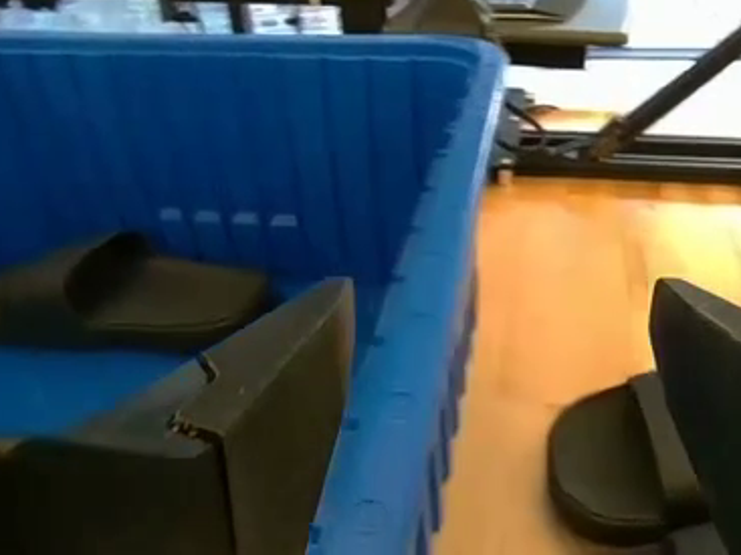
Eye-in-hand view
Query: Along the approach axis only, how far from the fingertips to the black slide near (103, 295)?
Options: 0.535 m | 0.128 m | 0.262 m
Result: 0.262 m
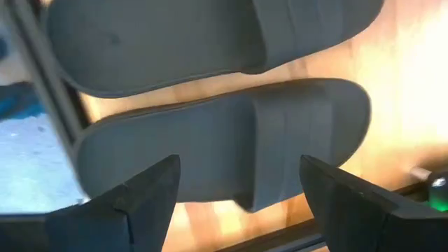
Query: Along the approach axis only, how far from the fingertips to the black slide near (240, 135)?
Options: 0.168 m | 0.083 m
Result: 0.083 m
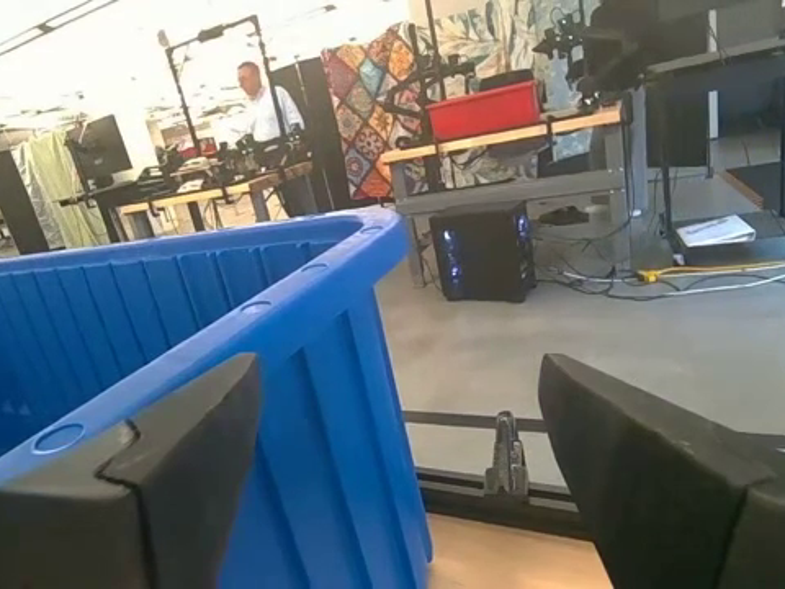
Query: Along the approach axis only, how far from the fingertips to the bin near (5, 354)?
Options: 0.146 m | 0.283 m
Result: 0.283 m
